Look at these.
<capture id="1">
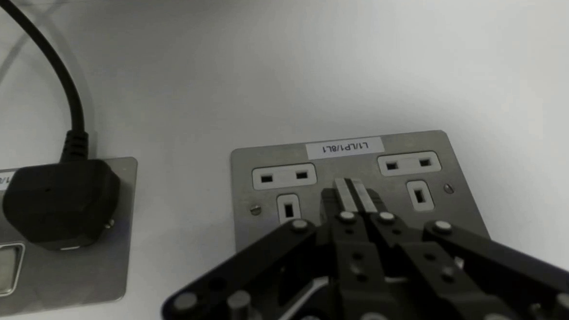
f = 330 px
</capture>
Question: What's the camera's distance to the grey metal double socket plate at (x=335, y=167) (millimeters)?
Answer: The grey metal double socket plate at (x=335, y=167) sits about 213 millimeters away.

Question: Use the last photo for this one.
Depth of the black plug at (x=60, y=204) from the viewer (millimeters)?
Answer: About 169 millimeters.

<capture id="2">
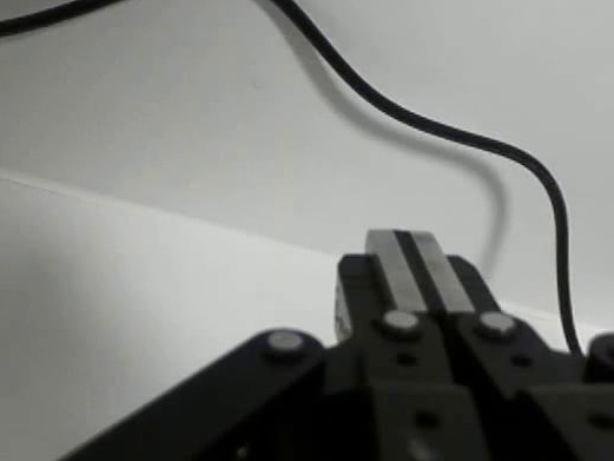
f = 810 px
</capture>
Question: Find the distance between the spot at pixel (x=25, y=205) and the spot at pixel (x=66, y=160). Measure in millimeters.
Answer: roughly 32 millimeters

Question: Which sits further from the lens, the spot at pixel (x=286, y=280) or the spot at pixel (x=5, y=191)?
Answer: The farther one is the spot at pixel (x=286, y=280).

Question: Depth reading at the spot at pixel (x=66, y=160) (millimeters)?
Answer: 417 millimeters or so.

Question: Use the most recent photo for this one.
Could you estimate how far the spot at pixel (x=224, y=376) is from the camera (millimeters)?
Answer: 112 millimeters, roughly.

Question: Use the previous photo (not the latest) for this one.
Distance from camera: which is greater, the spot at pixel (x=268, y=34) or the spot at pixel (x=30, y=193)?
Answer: I think the spot at pixel (x=268, y=34).

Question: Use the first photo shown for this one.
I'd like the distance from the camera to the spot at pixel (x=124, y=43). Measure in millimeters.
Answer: It's roughly 259 millimeters from the lens.

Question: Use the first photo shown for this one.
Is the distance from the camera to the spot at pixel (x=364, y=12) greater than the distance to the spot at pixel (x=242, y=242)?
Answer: Yes

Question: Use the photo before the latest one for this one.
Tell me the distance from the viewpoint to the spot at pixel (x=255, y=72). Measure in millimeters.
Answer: About 248 millimeters from the camera.

